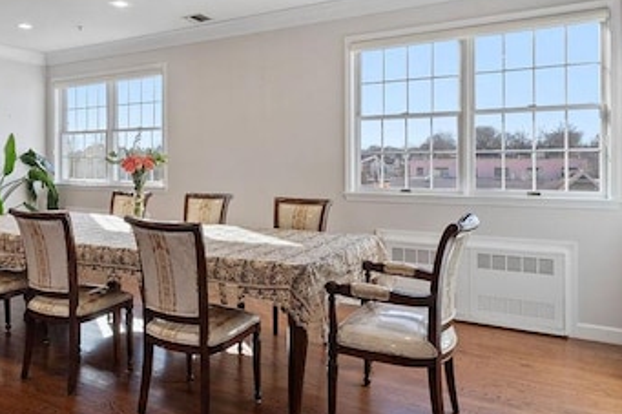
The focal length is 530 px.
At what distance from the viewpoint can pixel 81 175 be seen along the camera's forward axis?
6520 millimetres

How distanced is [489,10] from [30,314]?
3.98 m

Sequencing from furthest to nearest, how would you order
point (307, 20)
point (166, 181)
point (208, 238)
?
point (166, 181)
point (307, 20)
point (208, 238)

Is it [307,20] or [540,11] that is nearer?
[540,11]

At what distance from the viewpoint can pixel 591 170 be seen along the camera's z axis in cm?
416

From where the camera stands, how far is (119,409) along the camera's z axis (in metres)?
2.73

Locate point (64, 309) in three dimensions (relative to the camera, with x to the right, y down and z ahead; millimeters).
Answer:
(-1417, 582, 2922)

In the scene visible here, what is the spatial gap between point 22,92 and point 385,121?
15.0 feet

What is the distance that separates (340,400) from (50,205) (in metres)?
4.84

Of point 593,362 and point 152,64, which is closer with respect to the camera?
point 593,362

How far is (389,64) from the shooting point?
4.73m

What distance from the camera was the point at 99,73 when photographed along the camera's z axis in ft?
20.0

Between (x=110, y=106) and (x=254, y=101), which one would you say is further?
(x=110, y=106)

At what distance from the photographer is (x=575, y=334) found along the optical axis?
416cm

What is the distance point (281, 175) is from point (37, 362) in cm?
271

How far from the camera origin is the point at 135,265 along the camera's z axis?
115 inches

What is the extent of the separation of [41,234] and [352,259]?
5.80 ft

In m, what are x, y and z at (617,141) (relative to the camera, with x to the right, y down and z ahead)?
(2.10, -0.48, 3.98)

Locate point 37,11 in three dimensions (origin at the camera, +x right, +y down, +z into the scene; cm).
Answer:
(-259, -185, 461)

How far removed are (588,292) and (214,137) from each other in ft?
11.6

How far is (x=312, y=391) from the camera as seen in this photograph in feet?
10.0

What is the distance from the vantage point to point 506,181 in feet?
14.4

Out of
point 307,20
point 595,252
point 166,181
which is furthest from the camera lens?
point 166,181
